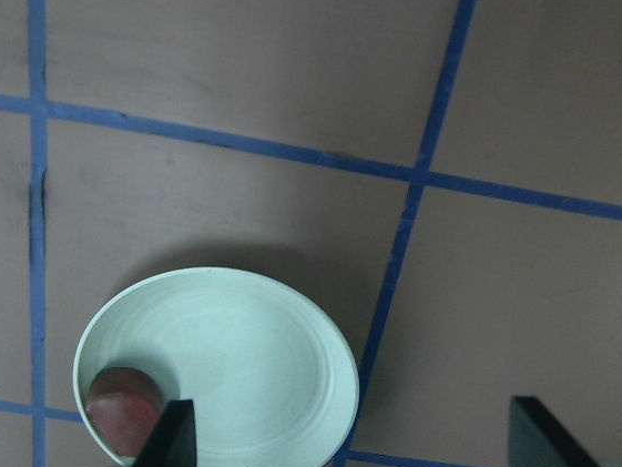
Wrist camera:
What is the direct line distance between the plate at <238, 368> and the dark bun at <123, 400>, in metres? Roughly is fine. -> Looks like 0.08 m.
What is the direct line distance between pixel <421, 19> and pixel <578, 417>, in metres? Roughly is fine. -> Looks like 0.33 m.
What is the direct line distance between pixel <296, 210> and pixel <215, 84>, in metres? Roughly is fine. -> Looks like 0.09 m.
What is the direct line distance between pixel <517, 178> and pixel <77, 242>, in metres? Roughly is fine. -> Looks like 0.30 m.
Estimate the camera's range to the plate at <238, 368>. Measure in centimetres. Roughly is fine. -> That's 38 cm.
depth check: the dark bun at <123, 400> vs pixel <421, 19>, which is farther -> Probably the dark bun at <123, 400>.
